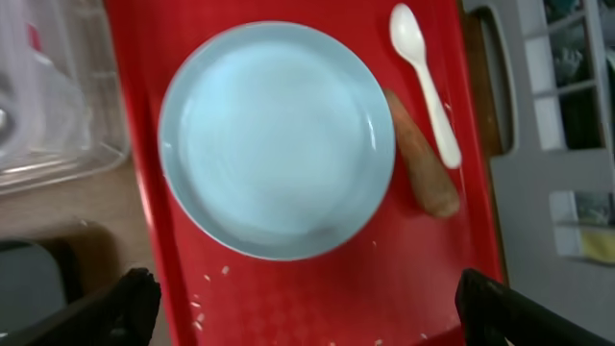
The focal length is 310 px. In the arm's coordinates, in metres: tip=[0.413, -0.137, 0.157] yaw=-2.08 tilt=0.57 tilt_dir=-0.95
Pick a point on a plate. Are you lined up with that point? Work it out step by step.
Plate: at (277, 139)
Going straight down, the gripper lands at: (253, 224)
Error right in the picture ≈ 0.018 m
Error up in the picture ≈ 0.070 m
Picture right, in the arm's axes = (cos(yaw), sin(yaw)) = (cos(-2.08), sin(-2.08)) = (-0.487, -0.873)
Picture up, in the arm's axes = (-sin(yaw), cos(yaw)) = (0.873, -0.487)
Move = error right * picture right + error up * picture up = 0.018 * (-0.487, -0.873) + 0.070 * (0.873, -0.487) = (0.052, -0.050) m
Goal = tip + move = (0.413, -0.137) + (0.052, -0.050) = (0.465, -0.187) m
Length of the move = sqrt(0.052^2 + (-0.050)^2) = 0.072 m
Lined up (within 0.02 m)? 0.072 >= 0.02, so no
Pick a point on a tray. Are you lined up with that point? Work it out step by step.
Tray: at (385, 298)
Going straight down, the gripper lands at: (253, 224)
Error right in the picture ≈ 0.122 m
Error up in the picture ≈ -0.071 m
Picture right, in the arm's axes = (cos(yaw), sin(yaw)) = (cos(-2.08), sin(-2.08)) = (-0.487, -0.873)
Picture up, in the arm's axes = (-sin(yaw), cos(yaw)) = (0.873, -0.487)
Move = error right * picture right + error up * picture up = 0.122 * (-0.487, -0.873) + (-0.071) * (0.873, -0.487) = (-0.121, -0.072) m
Goal = tip + move = (0.413, -0.137) + (-0.121, -0.072) = (0.292, -0.209) m
Length of the move = sqrt((-0.121)^2 + (-0.072)^2) = 0.141 m
Lined up (within 0.02 m)? 0.141 >= 0.02, so no
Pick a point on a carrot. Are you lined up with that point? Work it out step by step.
Carrot: at (421, 158)
Going straight down, the gripper lands at: (253, 224)
Error right in the picture ≈ 0.142 m
Error up in the picture ≈ 0.058 m
Picture right, in the arm's axes = (cos(yaw), sin(yaw)) = (cos(-2.08), sin(-2.08)) = (-0.487, -0.873)
Picture up, in the arm's axes = (-sin(yaw), cos(yaw)) = (0.873, -0.487)
Move = error right * picture right + error up * picture up = 0.142 * (-0.487, -0.873) + 0.058 * (0.873, -0.487) = (-0.019, -0.152) m
Goal = tip + move = (0.413, -0.137) + (-0.019, -0.152) = (0.394, -0.289) m
Length of the move = sqrt((-0.019)^2 + (-0.152)^2) = 0.153 m
Lined up (within 0.02 m)? 0.153 >= 0.02, so no
